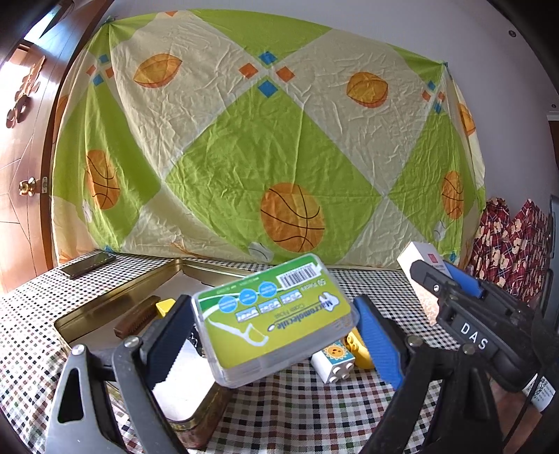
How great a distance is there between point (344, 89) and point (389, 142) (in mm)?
183

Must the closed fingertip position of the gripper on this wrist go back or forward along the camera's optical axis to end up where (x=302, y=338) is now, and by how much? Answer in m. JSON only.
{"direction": "back", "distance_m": 0.041}

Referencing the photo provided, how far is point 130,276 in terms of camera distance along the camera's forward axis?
0.380 metres

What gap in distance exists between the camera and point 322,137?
1.478 ft

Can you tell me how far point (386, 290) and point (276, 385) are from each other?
35.9 cm

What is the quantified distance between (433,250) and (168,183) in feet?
1.710

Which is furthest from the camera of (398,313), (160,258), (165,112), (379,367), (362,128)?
(160,258)

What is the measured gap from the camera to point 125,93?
36.0 centimetres

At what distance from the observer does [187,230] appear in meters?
0.496

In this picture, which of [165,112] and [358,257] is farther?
[358,257]

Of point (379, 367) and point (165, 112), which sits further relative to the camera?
point (165, 112)

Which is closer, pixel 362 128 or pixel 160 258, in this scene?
pixel 362 128

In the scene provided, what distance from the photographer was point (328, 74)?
414mm

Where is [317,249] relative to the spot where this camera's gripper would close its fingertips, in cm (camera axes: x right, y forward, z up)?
(10.6, 37.8, 1.0)

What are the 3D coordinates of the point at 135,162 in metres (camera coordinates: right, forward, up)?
(-0.345, 0.431, 0.192)

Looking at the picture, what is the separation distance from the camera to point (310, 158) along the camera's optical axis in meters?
0.459

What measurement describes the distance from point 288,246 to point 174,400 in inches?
15.99

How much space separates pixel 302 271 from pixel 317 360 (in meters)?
0.151

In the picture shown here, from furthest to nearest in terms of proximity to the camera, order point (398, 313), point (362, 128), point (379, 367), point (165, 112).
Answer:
point (362, 128) → point (165, 112) → point (398, 313) → point (379, 367)

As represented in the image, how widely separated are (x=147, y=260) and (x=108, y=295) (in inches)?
10.96

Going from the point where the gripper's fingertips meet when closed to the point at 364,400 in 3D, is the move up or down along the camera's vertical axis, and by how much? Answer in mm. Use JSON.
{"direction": "down", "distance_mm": 132}

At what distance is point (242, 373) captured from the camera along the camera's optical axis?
0.266 ft

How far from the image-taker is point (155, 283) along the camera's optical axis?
0.323 metres

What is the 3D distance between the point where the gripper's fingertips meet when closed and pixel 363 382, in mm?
171

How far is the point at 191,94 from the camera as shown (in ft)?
1.299

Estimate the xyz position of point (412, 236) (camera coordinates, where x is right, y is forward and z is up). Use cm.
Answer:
(40.3, 52.4, 0.5)

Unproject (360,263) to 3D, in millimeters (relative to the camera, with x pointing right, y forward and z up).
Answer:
(234, 537, -65)
